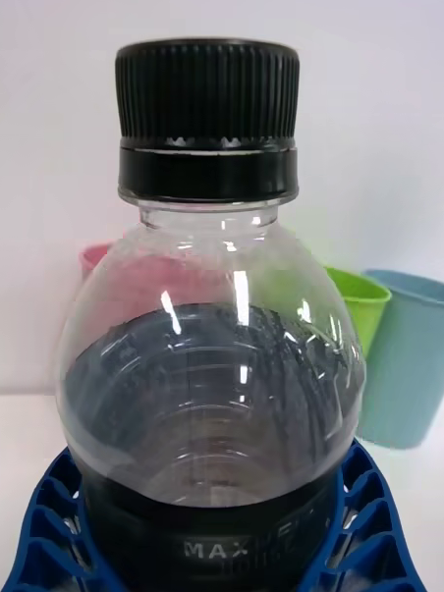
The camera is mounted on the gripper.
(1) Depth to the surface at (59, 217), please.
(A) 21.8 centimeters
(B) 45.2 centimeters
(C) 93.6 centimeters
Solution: (B) 45.2 centimeters
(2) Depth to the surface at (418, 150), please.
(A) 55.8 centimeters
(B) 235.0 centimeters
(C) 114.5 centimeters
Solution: (A) 55.8 centimeters
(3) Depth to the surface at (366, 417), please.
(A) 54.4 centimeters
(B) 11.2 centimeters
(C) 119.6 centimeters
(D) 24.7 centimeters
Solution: (A) 54.4 centimeters
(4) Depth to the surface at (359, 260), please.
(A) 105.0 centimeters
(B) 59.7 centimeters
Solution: (B) 59.7 centimeters
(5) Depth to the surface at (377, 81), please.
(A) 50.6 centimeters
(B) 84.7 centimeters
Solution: (A) 50.6 centimeters
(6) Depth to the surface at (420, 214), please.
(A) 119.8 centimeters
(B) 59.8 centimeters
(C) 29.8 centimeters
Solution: (B) 59.8 centimeters
